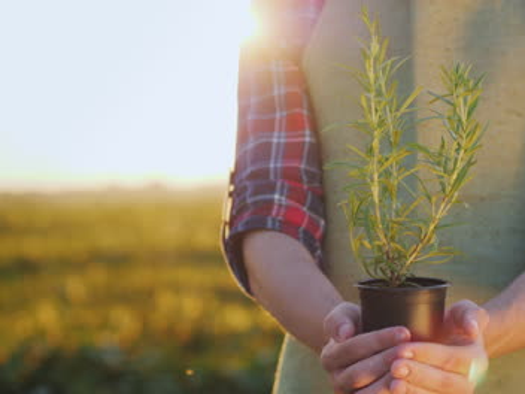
Measure the width of the black plastic pot at pixel column 404, row 306 from the image. [inches] Leave out the unit. -> 2.9
How long does the leafy sprig at pixel column 388, row 175 measure from end to end, in inches? Leave out the unit. -> 9.6
Roughly how far is the pot rim at pixel column 403, row 288 from the leafy sprig at pixel column 388, row 175 in the actual scene, in inches? Leave out the unit. -> 5.0
